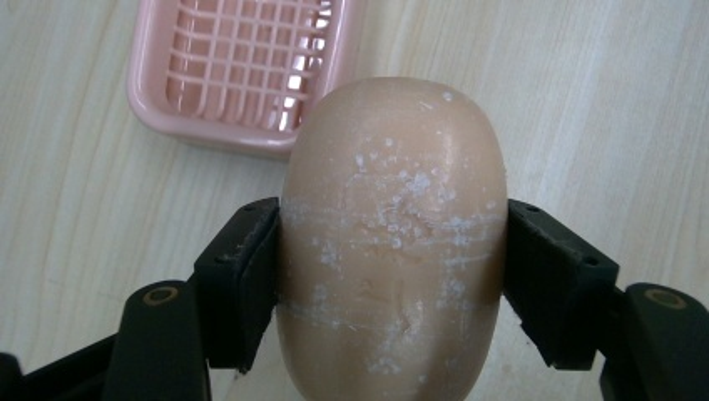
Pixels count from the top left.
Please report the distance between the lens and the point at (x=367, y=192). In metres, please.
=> 0.074 m
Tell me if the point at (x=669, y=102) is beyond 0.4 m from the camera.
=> no
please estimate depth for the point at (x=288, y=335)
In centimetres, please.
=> 8.2 cm
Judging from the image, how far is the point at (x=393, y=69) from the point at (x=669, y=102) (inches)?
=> 4.9 in
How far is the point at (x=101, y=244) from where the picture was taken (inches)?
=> 7.0 in
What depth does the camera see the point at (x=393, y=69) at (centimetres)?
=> 16.9 cm
